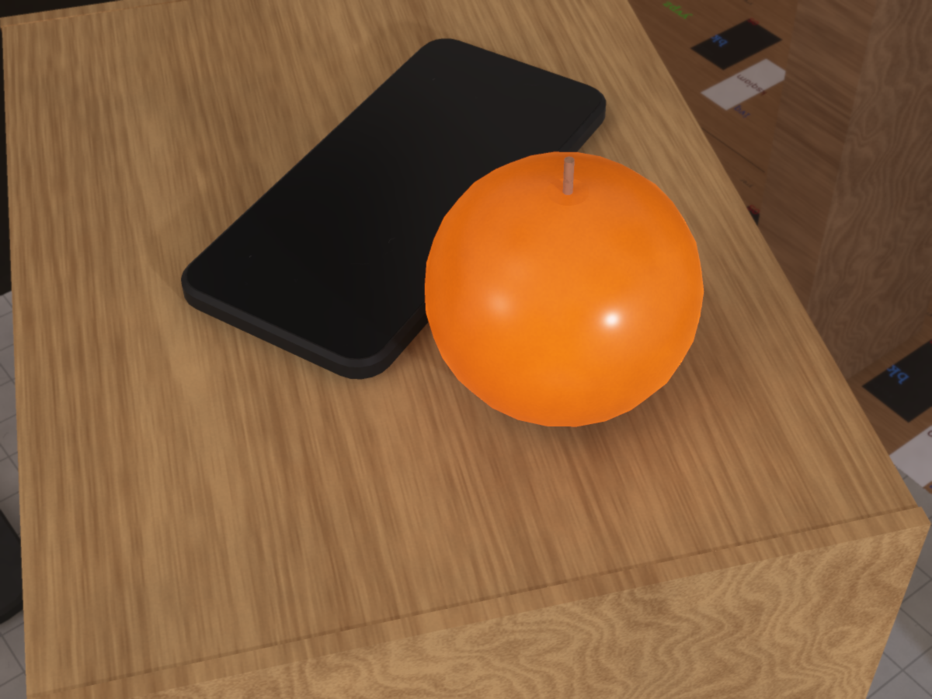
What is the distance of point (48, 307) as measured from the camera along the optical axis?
0.428 metres

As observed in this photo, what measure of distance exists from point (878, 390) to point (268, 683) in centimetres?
179.4

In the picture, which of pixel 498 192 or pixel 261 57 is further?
pixel 261 57

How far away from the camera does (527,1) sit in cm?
53.5

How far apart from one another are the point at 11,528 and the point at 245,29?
354 millimetres

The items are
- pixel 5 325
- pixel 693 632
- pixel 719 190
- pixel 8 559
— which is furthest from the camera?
pixel 5 325

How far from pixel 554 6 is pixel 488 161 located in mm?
104

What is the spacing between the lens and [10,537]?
0.754 metres

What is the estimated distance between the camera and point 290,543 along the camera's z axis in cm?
36.8

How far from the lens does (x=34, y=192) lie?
46.4cm

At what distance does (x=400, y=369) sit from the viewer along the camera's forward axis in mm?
409

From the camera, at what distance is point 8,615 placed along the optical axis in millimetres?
726

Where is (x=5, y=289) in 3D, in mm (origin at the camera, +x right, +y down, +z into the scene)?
(-227, -30, 706)

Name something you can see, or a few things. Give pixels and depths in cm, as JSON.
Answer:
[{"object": "phone", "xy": [382, 205], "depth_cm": 44.5}]

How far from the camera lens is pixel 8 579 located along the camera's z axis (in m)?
0.736

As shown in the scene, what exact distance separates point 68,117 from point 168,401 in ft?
0.460

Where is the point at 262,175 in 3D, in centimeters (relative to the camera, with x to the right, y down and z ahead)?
(-6.6, -5.7, 46.8)

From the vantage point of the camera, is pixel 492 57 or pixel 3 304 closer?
pixel 492 57
